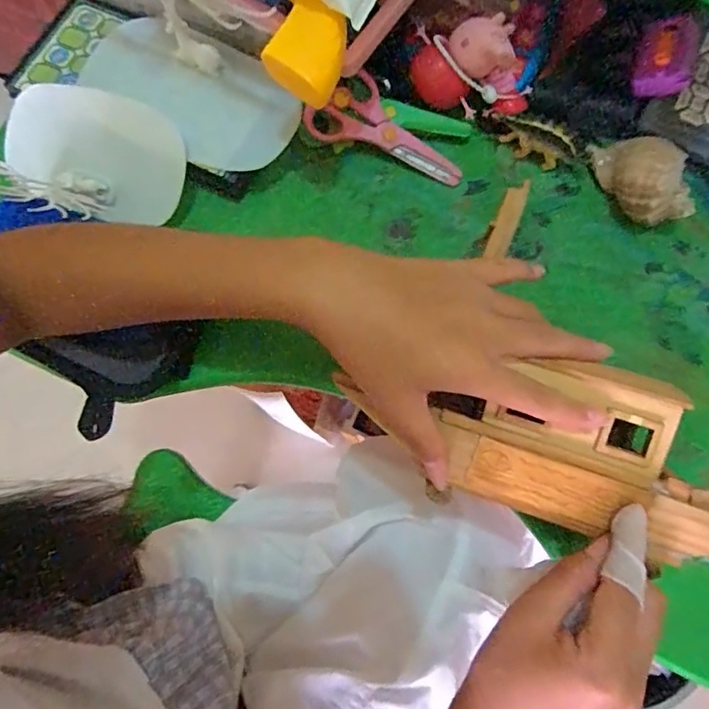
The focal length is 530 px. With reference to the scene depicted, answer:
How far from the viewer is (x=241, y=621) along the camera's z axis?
0.45 meters

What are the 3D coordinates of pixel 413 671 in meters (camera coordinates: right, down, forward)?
(0.039, 0.208, 0.358)

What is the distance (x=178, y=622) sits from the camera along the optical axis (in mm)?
400

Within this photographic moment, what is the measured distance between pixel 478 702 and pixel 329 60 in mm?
356

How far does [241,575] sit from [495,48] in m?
0.46

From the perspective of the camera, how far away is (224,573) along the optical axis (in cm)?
45.9

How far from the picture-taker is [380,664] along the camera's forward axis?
36.6cm

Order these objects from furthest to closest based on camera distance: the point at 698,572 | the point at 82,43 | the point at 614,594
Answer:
the point at 82,43 > the point at 698,572 > the point at 614,594

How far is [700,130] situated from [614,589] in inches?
12.93

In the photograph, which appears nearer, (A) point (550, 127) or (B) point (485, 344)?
(B) point (485, 344)

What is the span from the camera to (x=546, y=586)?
269mm

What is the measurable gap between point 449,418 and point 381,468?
0.20 metres

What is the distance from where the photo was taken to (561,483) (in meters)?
0.27

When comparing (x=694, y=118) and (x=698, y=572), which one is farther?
(x=694, y=118)

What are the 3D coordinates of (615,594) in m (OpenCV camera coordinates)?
(0.123, 0.113, 0.251)

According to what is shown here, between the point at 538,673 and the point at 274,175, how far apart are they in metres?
0.34

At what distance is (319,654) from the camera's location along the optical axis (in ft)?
1.29

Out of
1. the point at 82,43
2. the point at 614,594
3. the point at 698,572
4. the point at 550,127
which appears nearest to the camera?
the point at 614,594

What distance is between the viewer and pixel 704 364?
0.36 meters

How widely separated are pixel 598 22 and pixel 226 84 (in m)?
0.28

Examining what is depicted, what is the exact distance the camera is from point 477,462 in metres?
0.28

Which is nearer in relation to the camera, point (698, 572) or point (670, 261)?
point (698, 572)

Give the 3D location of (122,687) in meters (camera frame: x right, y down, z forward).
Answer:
(-0.148, 0.213, 0.355)
